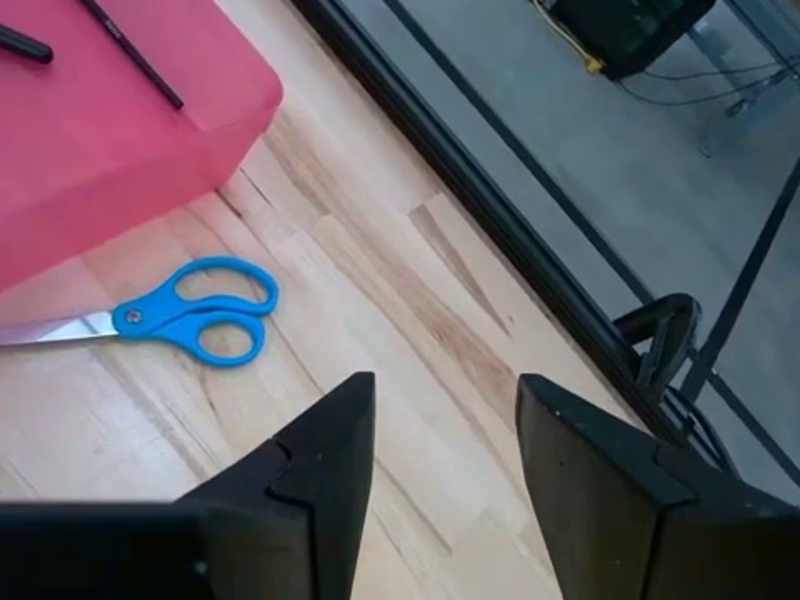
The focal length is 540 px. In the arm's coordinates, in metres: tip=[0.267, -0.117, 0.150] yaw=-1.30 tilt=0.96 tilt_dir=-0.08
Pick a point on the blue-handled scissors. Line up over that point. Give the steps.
Blue-handled scissors: pixel (165, 317)
Where the gripper would land: (254, 510)
Gap right in the image ≈ -0.054 m
Gap up in the image ≈ 0.079 m
Image right, in the arm's axes = (cos(yaw), sin(yaw)) = (cos(-1.30), sin(-1.30)) = (0.267, -0.964)
Image up, in the arm's axes = (-sin(yaw), cos(yaw)) = (0.964, 0.267)
Move = gap right * image right + gap up * image up = -0.054 * (0.267, -0.964) + 0.079 * (0.964, 0.267) = (0.062, 0.073) m
Target = tip + move = (0.267, -0.117) + (0.062, 0.073) = (0.329, -0.044) m
Length of the move = sqrt(0.062^2 + 0.073^2) = 0.096 m
Already lined up (within 0.02 m)? 0.096 >= 0.02, so no
